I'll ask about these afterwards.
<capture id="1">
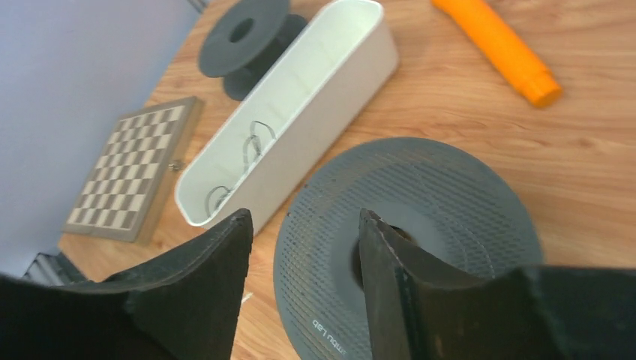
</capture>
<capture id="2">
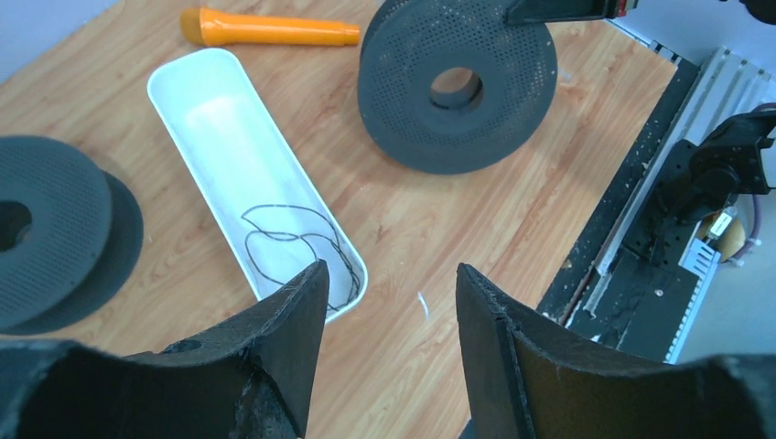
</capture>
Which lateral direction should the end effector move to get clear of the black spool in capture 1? Left
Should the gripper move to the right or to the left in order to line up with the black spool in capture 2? Left
